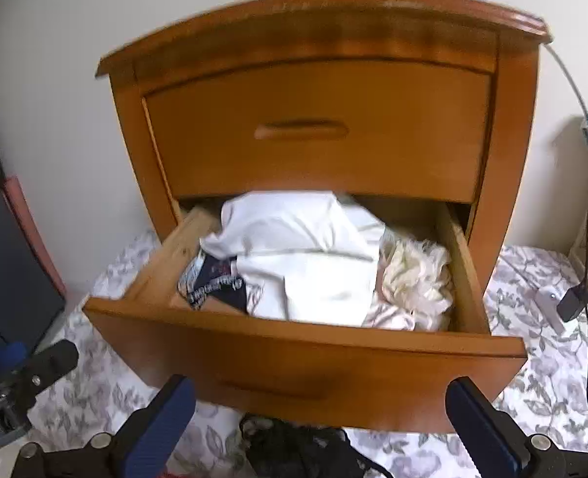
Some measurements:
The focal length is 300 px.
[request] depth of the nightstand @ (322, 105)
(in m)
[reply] Around 0.283 meters.
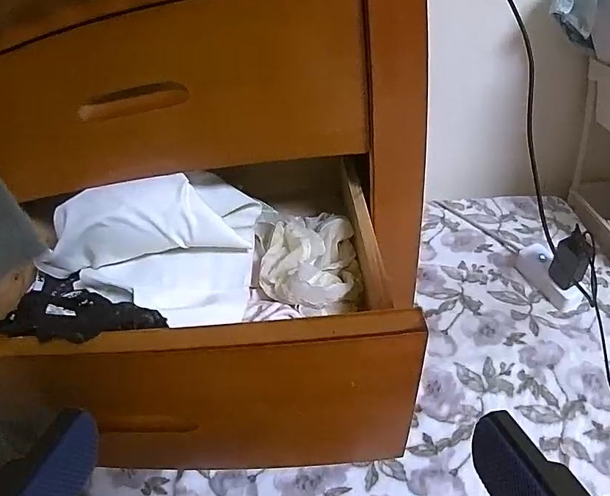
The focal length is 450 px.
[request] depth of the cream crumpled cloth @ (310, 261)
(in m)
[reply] Around 0.363 meters.
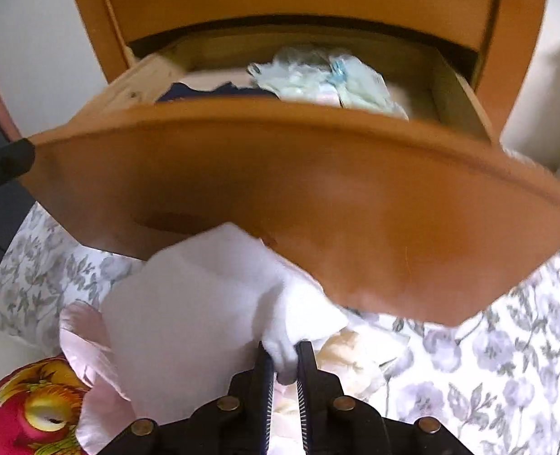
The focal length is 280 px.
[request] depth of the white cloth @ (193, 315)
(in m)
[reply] Around 0.122 meters.
